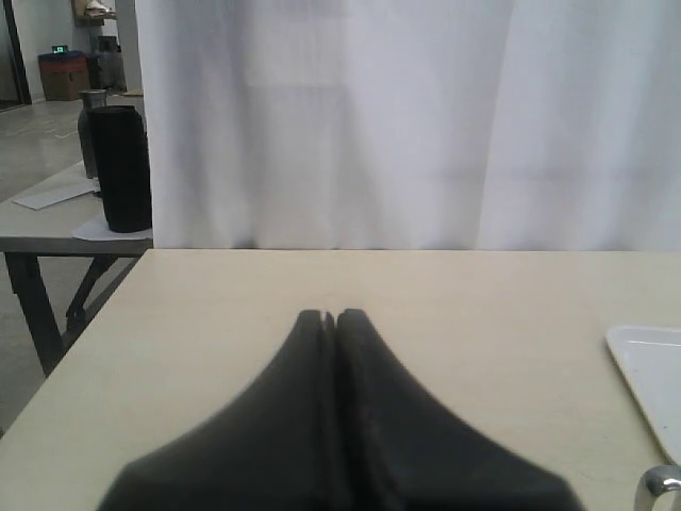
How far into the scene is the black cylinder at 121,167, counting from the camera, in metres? 0.727 m.
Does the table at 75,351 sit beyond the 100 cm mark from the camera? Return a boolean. False
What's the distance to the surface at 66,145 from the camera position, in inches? 122.3 in.
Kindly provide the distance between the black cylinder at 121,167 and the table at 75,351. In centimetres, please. 30.8 cm.
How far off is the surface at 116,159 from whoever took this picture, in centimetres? 72.2 cm.
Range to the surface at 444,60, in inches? 23.9 in.
